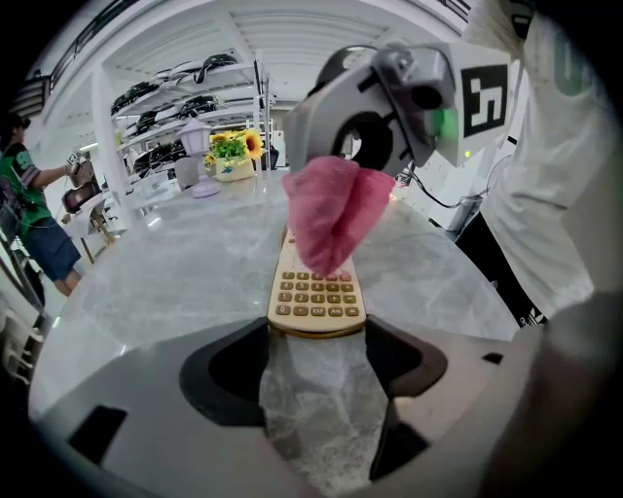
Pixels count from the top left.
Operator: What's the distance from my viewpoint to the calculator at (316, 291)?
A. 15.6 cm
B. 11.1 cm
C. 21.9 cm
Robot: B
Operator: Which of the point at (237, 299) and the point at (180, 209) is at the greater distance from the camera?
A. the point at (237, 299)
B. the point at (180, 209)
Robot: B
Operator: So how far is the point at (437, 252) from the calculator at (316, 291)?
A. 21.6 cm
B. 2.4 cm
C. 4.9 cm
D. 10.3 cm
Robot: A
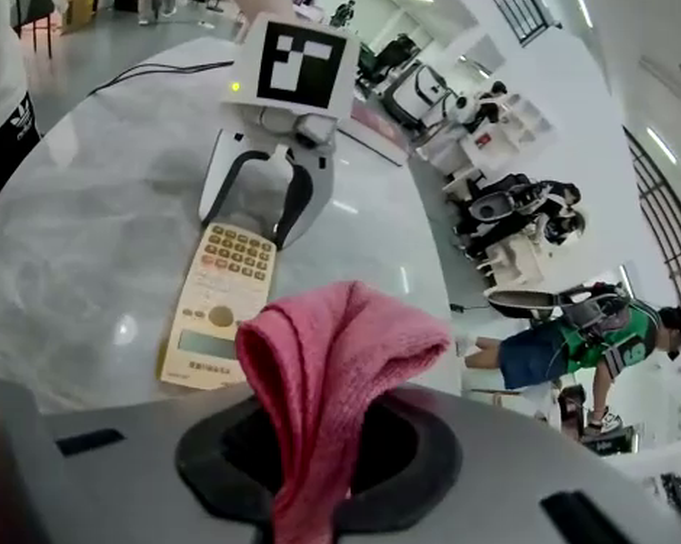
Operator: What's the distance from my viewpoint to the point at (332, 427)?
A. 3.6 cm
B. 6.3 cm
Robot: B
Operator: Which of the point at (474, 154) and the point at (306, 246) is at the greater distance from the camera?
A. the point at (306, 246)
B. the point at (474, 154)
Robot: B
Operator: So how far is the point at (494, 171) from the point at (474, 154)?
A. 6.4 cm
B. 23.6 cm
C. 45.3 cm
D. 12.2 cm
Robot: C
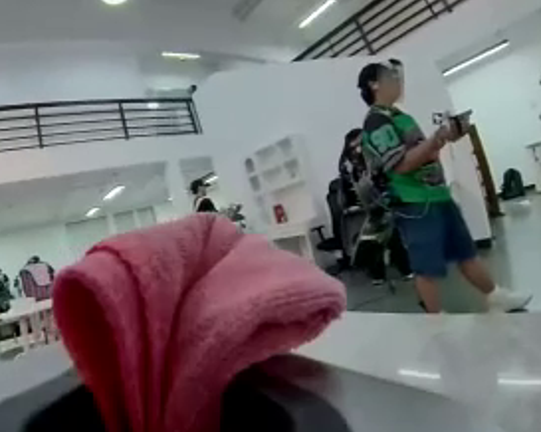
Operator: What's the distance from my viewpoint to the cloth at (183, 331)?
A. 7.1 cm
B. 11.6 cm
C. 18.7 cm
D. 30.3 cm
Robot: A
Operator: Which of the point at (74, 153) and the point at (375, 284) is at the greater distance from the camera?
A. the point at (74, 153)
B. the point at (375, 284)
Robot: A
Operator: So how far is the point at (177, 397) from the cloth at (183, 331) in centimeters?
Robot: 1.7 cm
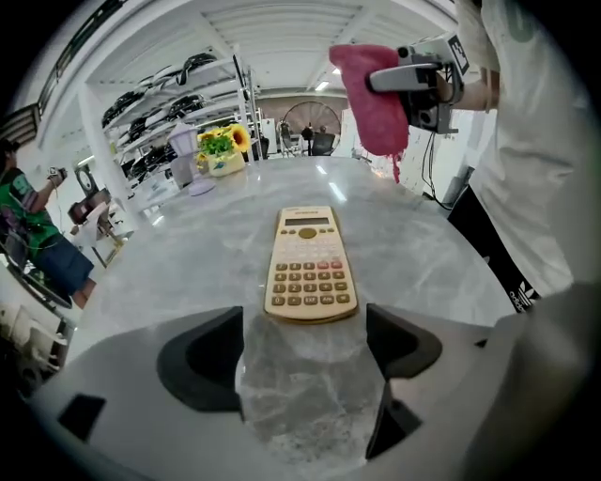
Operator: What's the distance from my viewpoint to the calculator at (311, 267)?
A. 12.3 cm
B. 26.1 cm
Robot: A
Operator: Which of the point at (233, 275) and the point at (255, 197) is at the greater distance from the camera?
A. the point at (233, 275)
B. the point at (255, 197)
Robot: B
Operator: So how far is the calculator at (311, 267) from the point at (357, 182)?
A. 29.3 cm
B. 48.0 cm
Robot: A
